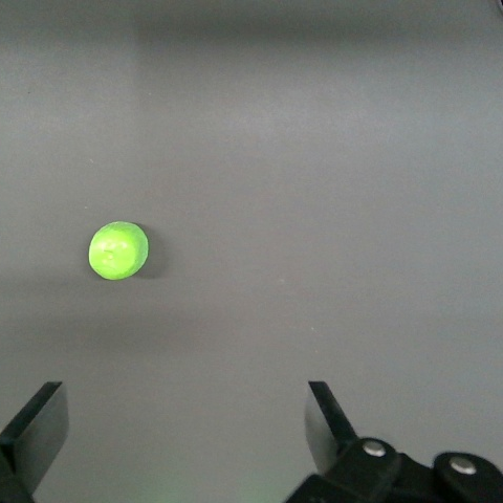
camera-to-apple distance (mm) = 503
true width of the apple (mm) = 77
